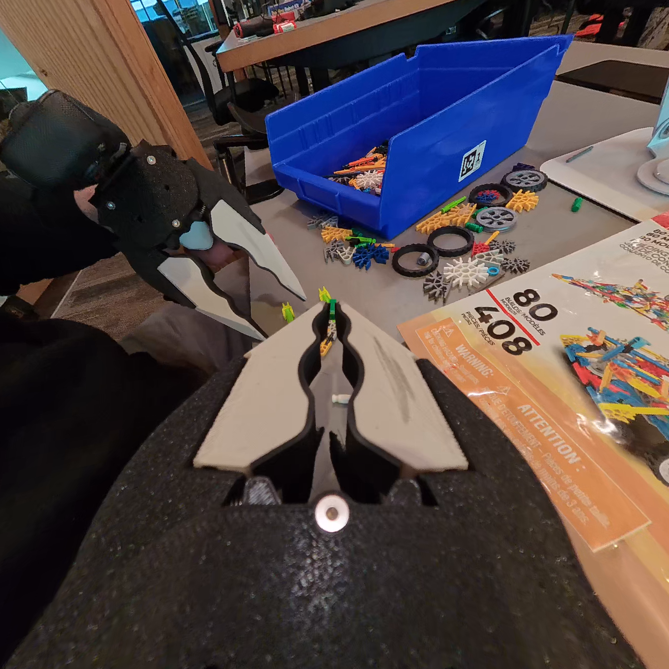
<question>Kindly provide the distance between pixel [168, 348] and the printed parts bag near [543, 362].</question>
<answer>It comes to 16.3 inches.</answer>
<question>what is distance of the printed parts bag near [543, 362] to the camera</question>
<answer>Somewhere near 7.6 inches.</answer>
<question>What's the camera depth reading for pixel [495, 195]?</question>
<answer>The depth is 12.6 inches.</answer>
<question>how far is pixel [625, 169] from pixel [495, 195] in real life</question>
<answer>They're about 5.2 inches apart.</answer>
